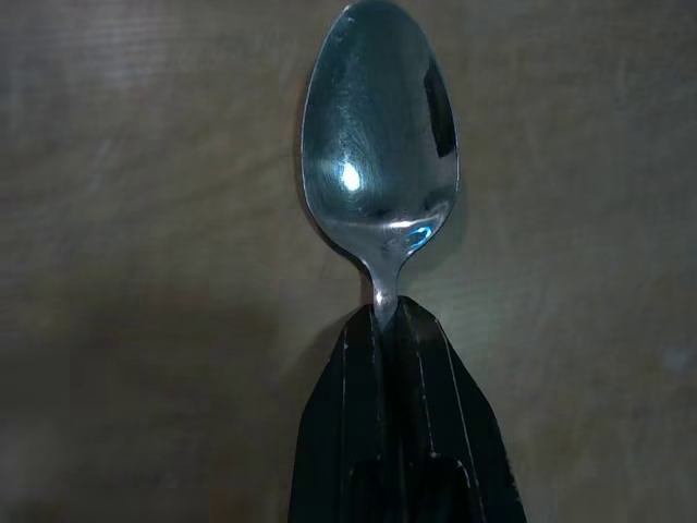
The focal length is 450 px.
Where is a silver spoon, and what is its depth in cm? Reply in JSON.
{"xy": [378, 146], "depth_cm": 10.7}
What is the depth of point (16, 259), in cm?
9.9
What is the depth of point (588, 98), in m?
0.136
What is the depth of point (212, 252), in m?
0.108
